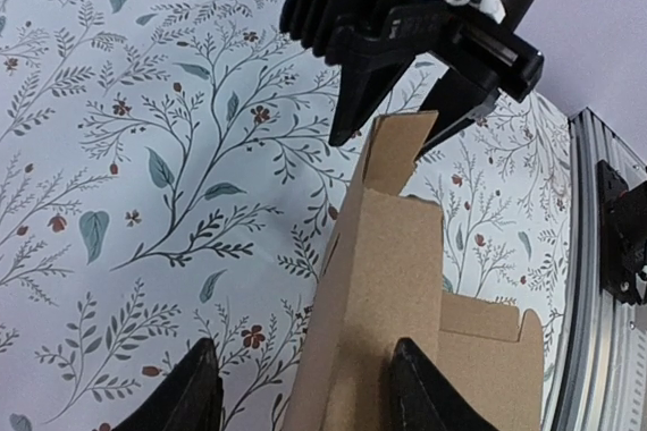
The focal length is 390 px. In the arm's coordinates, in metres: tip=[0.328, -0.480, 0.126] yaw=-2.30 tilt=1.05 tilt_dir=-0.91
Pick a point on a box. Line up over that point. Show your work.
Box: at (379, 295)
Where the gripper would land: (237, 372)
Error right in the image ≈ 0.021 m
Error up in the image ≈ 0.019 m
Image right, in the arm's axes = (cos(yaw), sin(yaw)) = (cos(-2.30), sin(-2.30)) = (-0.666, -0.746)
Image up, in the arm's axes = (-sin(yaw), cos(yaw)) = (0.746, -0.666)
Move = error right * image right + error up * image up = 0.021 * (-0.666, -0.746) + 0.019 * (0.746, -0.666) = (0.000, -0.028) m
Target = tip + move = (0.328, -0.480) + (0.000, -0.028) = (0.328, -0.508) m
Distance to move = sqrt(0.000^2 + (-0.028)^2) = 0.028 m
Lined up already (within 0.02 m)? 0.028 >= 0.02, so no
